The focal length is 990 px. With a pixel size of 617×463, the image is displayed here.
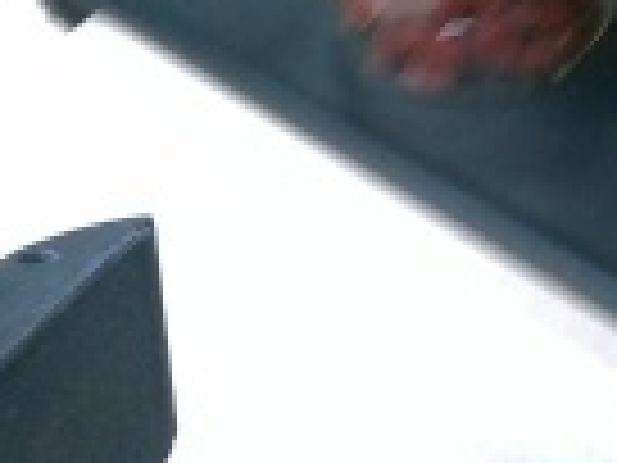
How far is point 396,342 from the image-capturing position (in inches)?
7.70

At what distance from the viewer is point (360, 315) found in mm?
201

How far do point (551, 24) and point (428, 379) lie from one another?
0.245ft

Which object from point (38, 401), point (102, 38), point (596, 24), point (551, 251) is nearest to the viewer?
point (38, 401)

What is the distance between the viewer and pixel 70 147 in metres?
0.250

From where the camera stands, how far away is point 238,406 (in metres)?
0.199

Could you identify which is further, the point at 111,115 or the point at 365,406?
the point at 111,115

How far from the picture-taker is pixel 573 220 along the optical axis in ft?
0.597

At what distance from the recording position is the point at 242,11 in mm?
240

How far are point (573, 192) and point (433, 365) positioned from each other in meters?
0.043

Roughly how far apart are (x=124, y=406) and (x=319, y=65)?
0.147 meters

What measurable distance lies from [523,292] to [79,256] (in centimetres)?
12.3

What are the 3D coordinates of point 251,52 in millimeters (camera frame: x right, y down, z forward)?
(-12, -41, 232)

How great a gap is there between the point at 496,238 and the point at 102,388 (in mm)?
117

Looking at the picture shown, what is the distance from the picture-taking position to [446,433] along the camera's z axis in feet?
0.597

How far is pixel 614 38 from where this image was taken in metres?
0.205

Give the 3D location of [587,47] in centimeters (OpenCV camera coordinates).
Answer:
(6.0, -4.0, 20.5)

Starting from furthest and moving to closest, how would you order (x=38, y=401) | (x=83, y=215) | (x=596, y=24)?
(x=83, y=215)
(x=596, y=24)
(x=38, y=401)

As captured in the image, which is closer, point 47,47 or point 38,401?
point 38,401

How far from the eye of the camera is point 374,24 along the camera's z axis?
0.659 feet

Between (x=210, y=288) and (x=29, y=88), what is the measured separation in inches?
3.30

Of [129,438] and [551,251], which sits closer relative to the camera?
[129,438]

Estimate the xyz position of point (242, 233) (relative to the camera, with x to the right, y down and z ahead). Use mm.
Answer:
(-13, 0, 222)
